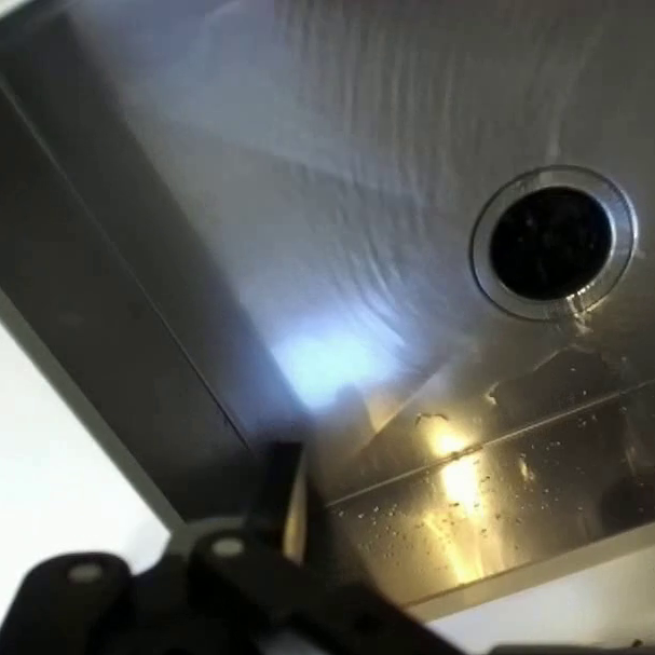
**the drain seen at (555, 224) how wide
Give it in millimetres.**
114

